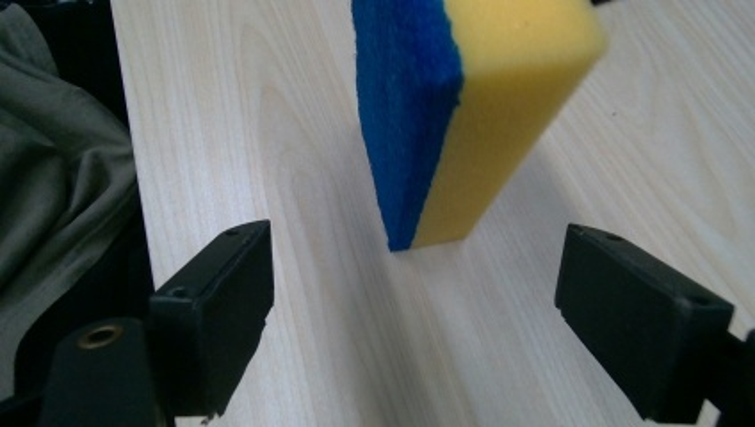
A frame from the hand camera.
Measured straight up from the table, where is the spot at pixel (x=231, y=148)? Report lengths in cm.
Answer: Its height is 0.0 cm.
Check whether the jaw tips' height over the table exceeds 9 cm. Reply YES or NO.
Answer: NO
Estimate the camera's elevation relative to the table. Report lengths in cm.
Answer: The camera is at 16.3 cm.
